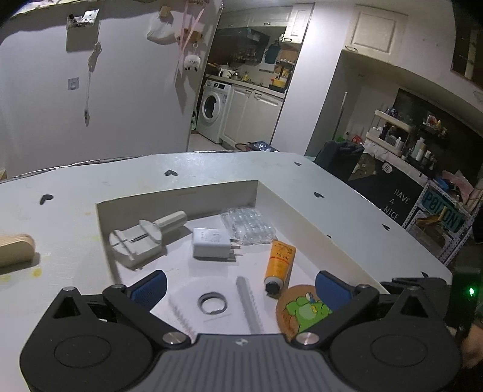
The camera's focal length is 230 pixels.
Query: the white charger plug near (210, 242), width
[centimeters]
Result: Best guess: 3.8 centimetres.
